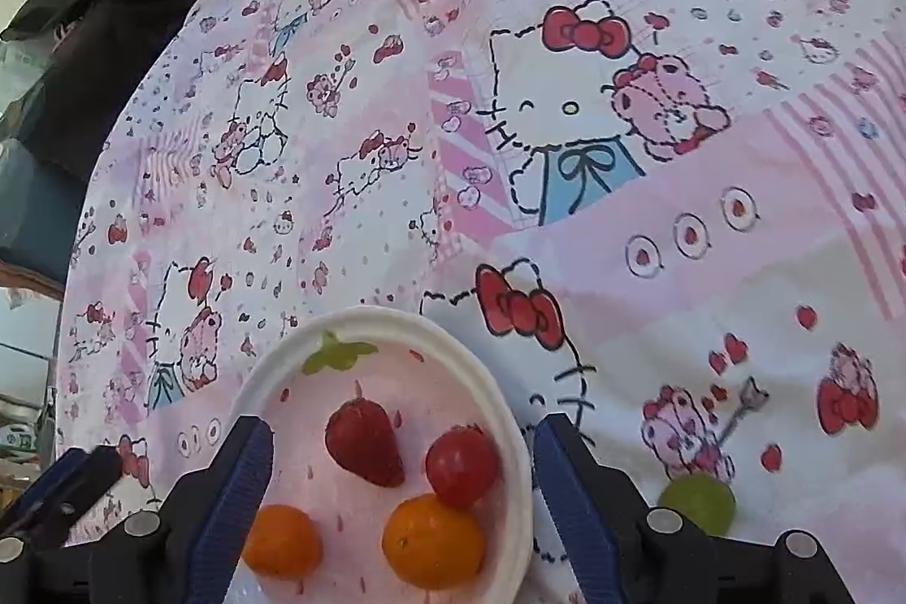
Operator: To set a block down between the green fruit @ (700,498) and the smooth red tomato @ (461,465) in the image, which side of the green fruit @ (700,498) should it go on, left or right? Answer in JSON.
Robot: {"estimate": "left"}
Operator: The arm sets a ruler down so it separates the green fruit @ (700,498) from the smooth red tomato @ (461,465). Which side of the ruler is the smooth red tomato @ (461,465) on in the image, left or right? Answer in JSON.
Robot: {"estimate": "left"}
